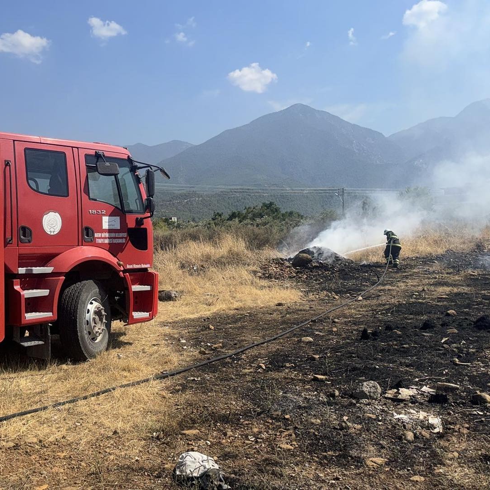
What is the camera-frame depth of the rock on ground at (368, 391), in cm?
450.4
